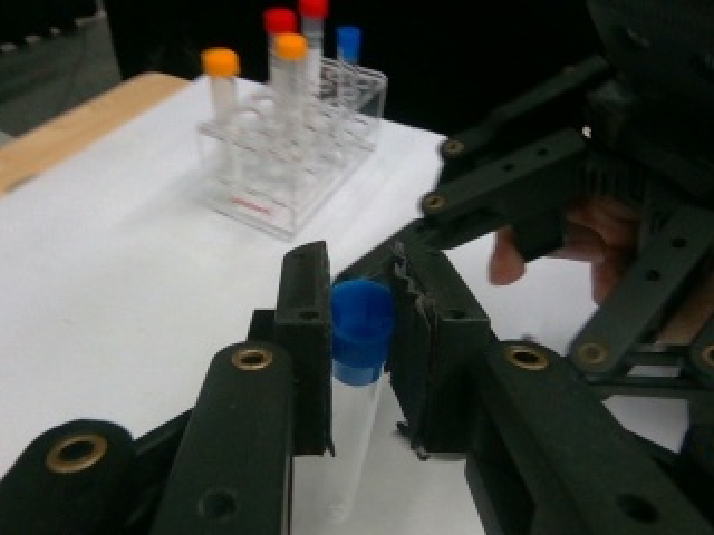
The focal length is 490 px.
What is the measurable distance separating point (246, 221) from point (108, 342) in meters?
0.137

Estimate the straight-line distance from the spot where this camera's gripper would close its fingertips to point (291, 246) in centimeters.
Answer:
25.3

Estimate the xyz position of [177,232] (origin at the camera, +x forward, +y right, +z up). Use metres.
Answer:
(0.357, -0.136, 0.026)

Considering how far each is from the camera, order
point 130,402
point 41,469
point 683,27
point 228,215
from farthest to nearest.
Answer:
1. point 228,215
2. point 130,402
3. point 683,27
4. point 41,469

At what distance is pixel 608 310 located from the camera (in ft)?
0.392

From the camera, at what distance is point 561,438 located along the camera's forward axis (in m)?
0.056

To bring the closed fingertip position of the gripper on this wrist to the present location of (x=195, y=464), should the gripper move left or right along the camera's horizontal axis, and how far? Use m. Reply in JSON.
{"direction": "left", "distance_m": 0.016}

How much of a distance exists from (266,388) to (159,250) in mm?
310

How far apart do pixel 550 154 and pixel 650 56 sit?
33 millimetres

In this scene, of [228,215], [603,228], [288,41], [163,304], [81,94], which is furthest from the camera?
[81,94]

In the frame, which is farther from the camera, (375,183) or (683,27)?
(375,183)

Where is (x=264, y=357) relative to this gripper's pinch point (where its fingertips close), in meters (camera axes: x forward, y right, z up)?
(-0.044, -0.013, -0.005)

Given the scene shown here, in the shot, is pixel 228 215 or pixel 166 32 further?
pixel 166 32

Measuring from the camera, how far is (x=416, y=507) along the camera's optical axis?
23.7cm

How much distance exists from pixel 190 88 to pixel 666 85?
1.631 ft

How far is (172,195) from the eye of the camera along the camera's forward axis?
39.0 cm

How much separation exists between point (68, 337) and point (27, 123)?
1670mm

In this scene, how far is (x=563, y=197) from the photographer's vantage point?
0.159 meters

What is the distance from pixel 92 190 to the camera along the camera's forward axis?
0.385 m

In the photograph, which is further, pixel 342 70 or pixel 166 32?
pixel 166 32

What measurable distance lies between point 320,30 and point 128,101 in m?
0.268

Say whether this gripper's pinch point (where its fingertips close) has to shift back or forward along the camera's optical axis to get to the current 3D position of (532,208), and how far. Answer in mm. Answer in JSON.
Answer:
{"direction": "forward", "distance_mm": 46}

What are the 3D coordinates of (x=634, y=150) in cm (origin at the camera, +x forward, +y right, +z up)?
(13.7, 7.4, 3.2)

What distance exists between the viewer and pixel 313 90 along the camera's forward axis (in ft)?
1.342

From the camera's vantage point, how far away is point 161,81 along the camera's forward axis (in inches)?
22.55

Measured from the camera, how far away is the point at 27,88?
173.2 cm

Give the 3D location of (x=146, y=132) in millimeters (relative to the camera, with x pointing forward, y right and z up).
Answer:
(455, -206, 132)
